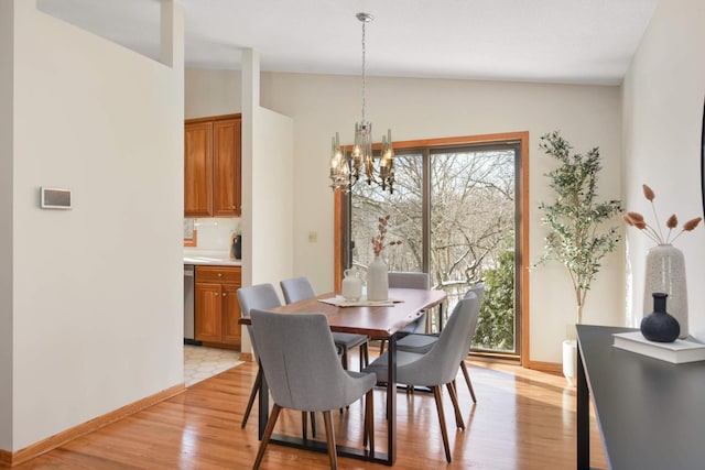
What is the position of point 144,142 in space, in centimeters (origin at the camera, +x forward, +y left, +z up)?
(360, 147, 65)

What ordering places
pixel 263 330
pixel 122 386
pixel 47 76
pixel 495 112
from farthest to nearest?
pixel 495 112 > pixel 122 386 > pixel 47 76 > pixel 263 330

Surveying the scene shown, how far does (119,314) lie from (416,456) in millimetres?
2111

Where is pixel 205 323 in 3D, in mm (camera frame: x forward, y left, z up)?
(5309, 1535, -920)

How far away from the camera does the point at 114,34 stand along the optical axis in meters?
4.54

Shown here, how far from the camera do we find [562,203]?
4.42 m

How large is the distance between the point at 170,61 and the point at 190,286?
2450 mm

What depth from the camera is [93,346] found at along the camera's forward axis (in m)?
3.17

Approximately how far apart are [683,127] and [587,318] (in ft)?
8.66

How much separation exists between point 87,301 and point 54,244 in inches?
16.6

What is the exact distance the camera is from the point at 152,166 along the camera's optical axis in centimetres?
367

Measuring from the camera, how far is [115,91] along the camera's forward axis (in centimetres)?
333

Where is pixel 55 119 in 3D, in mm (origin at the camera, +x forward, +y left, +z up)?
(2920, 1705, 664)

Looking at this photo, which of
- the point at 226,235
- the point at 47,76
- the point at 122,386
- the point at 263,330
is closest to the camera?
the point at 263,330

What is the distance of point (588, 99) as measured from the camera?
446cm

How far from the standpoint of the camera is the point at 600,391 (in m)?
1.30

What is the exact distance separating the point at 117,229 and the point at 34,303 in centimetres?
72

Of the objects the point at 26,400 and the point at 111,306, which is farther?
the point at 111,306

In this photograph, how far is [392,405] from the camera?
2715 millimetres

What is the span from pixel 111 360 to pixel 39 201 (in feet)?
3.70

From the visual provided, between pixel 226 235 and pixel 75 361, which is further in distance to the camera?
pixel 226 235

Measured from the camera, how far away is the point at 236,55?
500 centimetres
